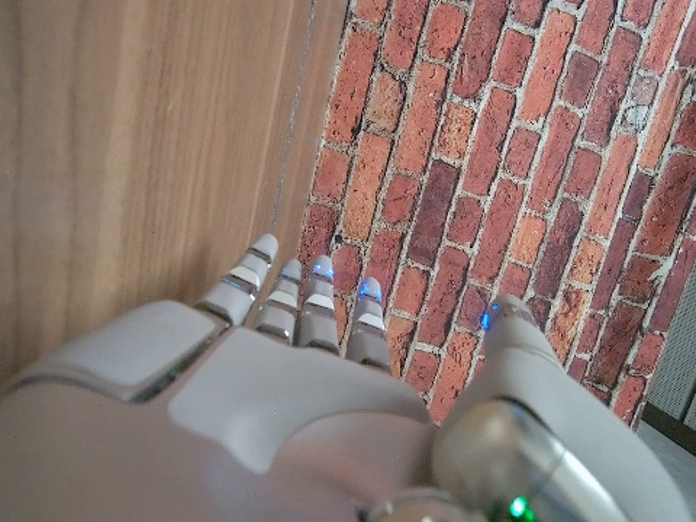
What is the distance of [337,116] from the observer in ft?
2.006

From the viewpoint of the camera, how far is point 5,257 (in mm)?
85

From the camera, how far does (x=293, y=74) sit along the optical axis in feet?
1.078

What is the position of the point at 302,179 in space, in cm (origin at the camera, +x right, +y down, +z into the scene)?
(-7.1, -11.8, 51.0)

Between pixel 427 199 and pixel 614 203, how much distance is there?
15.22 inches

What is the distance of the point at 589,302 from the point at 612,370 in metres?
0.157

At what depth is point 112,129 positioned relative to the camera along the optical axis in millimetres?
112

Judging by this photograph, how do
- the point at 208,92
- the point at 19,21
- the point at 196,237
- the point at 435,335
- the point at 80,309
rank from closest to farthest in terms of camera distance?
the point at 19,21 < the point at 80,309 < the point at 208,92 < the point at 196,237 < the point at 435,335

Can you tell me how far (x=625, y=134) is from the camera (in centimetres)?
63.5

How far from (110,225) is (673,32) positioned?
0.941 metres

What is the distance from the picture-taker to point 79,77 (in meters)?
0.096

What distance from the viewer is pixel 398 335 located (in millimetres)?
678

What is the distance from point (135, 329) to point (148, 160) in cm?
9.0

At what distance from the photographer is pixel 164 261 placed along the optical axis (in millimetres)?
162

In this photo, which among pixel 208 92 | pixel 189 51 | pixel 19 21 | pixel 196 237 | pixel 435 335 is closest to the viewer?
pixel 19 21

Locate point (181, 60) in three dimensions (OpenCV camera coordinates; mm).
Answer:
(-71, -79, 142)

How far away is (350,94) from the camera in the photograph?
1.990ft

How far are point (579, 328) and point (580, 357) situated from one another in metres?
0.069

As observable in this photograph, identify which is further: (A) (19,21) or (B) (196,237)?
(B) (196,237)

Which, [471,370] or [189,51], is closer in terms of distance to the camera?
[189,51]

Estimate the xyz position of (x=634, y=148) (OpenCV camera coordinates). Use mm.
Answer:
(569, -205, 640)

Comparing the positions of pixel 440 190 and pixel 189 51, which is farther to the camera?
pixel 440 190

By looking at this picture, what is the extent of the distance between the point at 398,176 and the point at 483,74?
0.230 meters
